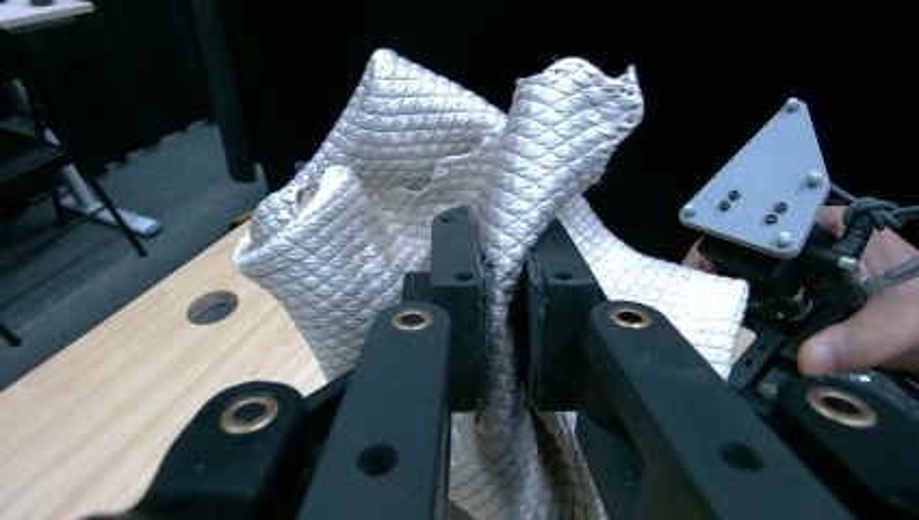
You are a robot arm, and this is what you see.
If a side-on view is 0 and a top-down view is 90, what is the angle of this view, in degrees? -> 37°
